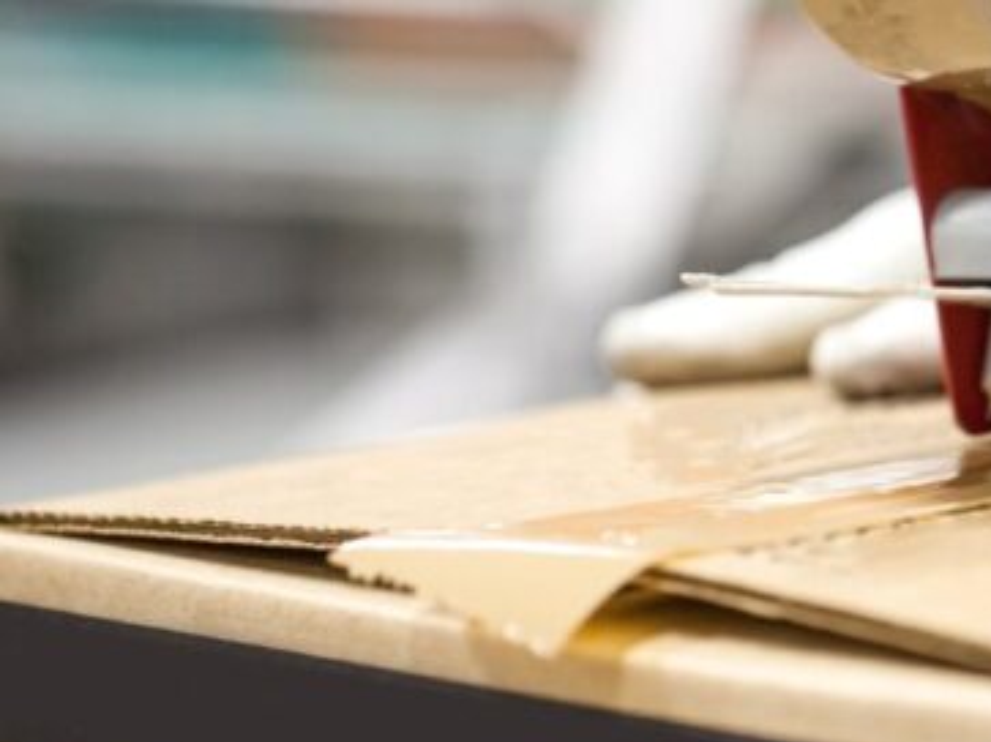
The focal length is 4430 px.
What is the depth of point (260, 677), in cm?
87.1
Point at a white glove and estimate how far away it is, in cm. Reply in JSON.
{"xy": [798, 320], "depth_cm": 114.3}
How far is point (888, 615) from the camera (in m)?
0.792
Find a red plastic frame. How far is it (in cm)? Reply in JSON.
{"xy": [978, 165], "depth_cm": 94.9}
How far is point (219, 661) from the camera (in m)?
0.879
